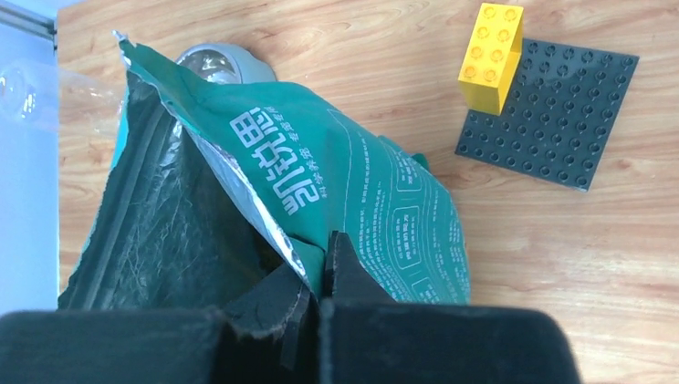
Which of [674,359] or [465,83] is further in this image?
[674,359]

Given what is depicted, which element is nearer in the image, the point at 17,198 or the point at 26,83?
the point at 26,83

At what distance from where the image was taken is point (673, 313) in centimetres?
34.2

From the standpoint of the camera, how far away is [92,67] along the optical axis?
2.178 ft

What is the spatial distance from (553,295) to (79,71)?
791 mm

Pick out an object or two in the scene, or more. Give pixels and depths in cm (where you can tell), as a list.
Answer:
- dark studded plate (552, 115): 37.6 cm
- yellow brick (493, 44): 30.7 cm
- clear bottle (32, 92)

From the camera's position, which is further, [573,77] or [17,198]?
[17,198]

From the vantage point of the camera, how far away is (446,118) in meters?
0.42

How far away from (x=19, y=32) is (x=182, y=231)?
840 mm

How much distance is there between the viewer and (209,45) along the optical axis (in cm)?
49.1

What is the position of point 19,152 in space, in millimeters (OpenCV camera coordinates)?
(-588, -72, 709)

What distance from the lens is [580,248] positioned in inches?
14.63

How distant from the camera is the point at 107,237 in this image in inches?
5.36

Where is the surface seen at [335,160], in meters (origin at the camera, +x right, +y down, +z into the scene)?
(-0.002, -0.012, 0.146)

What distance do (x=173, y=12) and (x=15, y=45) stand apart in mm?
361

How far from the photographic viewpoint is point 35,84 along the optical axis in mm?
377

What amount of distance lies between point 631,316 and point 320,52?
1.411 ft

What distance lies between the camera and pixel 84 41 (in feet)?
2.21
